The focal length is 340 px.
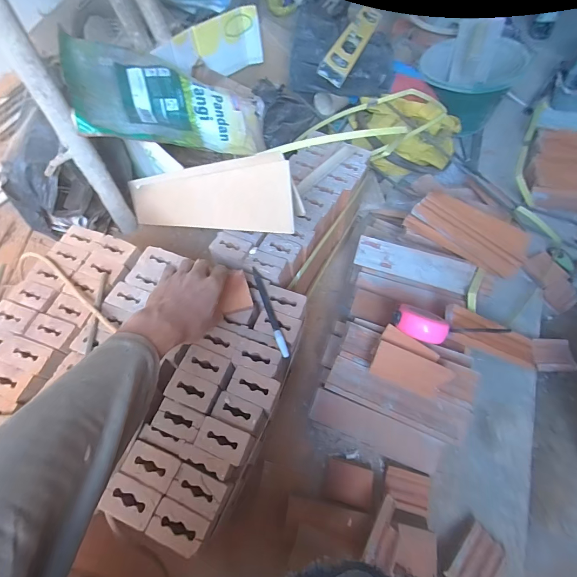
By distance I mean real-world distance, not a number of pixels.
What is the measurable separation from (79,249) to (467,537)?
0.758 metres

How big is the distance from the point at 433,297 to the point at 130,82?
789mm

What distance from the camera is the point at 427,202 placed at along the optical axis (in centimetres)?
72.8

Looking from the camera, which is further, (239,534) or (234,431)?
(239,534)

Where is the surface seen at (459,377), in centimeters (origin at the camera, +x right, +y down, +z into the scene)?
(28.3, 14.7, 55.6)

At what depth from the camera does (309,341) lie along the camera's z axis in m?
0.676

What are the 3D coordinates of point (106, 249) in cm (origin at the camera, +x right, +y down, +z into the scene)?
(-29.3, -6.2, 54.3)

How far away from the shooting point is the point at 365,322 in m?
0.615

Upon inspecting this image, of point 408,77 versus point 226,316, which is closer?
point 226,316

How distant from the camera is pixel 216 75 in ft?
3.145

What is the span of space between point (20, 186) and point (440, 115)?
0.921 m

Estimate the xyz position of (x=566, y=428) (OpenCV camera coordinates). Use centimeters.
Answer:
(51.7, 26.1, 62.6)

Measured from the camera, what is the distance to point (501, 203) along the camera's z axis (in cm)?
81.7

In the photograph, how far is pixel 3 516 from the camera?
0.615ft

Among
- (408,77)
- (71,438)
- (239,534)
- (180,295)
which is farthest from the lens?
(408,77)

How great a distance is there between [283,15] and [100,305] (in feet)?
3.353

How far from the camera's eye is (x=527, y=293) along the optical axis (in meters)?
0.729

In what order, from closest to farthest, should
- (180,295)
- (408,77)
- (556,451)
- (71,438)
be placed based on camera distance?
(71,438), (180,295), (556,451), (408,77)

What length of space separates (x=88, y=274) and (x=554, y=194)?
0.991 metres

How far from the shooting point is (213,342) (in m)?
0.474

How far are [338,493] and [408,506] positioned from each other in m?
0.118

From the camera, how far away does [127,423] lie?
0.293 metres

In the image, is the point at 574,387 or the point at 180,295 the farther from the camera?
the point at 574,387
